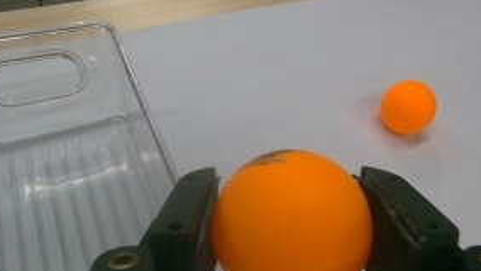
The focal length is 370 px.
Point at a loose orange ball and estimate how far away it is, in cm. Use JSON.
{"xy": [409, 105], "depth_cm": 26.3}
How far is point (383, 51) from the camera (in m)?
0.353
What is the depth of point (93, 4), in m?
0.386
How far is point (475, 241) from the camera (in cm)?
23.4
